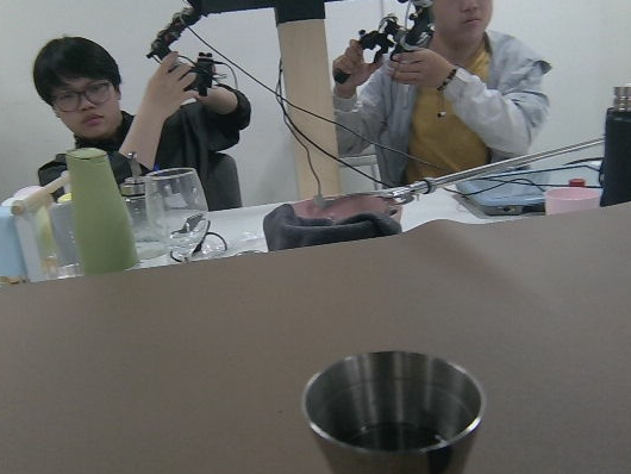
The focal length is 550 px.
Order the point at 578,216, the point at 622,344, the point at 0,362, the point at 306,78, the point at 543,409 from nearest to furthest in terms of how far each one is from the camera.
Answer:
the point at 543,409, the point at 622,344, the point at 0,362, the point at 578,216, the point at 306,78

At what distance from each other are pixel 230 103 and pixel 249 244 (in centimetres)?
52.9

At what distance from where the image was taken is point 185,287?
558 millimetres

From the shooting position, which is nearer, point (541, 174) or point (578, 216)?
point (578, 216)

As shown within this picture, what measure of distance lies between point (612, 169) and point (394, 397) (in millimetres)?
849

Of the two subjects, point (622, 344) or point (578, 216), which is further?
point (578, 216)

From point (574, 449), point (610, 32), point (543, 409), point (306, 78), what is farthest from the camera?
point (610, 32)

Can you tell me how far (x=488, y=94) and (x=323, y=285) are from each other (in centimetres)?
97.2

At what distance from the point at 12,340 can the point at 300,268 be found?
0.910 feet

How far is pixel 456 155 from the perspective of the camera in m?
1.515

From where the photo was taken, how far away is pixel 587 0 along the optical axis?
259.4 cm

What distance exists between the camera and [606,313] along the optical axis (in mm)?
431

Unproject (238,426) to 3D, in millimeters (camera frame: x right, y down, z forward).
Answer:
(-47, 115, 333)

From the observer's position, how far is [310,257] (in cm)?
60.9

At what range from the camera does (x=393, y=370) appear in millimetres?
168

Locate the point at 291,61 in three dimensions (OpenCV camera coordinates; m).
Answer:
(-0.051, -0.367, 1.159)

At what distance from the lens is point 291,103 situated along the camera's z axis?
117.8cm

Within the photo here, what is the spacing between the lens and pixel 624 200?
889 millimetres

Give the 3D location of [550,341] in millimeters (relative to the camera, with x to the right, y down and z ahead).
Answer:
(167, 74, 399)

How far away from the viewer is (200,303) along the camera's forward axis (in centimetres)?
51.5

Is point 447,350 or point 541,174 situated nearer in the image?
point 447,350

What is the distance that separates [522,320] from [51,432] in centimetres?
34.2

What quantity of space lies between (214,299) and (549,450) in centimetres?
32.0
